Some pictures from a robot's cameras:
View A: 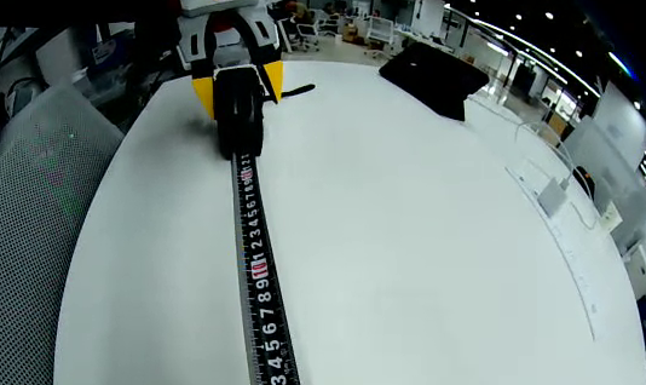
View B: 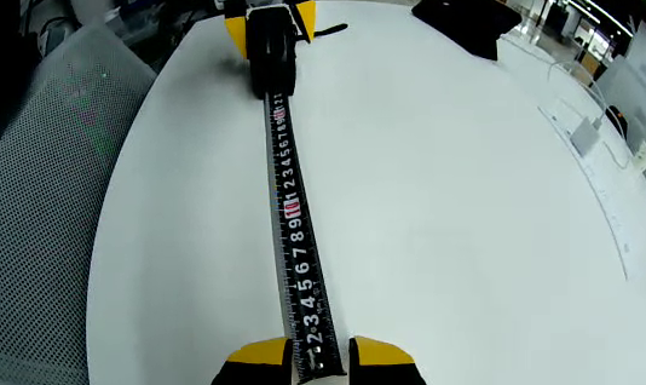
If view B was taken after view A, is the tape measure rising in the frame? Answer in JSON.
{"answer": "yes"}
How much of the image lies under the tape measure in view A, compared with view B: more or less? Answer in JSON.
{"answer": "less"}
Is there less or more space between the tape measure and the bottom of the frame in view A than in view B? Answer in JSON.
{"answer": "less"}
